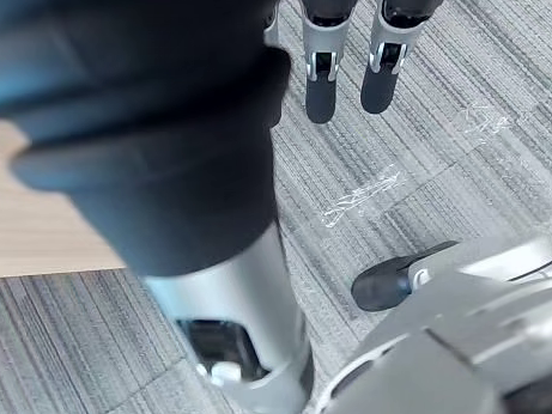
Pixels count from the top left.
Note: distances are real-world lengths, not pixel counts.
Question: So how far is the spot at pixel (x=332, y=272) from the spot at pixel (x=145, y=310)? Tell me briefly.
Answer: ~358 mm

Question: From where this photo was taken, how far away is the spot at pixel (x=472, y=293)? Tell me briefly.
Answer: 161 mm.

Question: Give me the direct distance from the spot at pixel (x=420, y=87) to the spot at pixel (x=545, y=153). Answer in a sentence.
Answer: They're about 210 mm apart.

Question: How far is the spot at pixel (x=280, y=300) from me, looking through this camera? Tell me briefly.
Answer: About 78 mm.

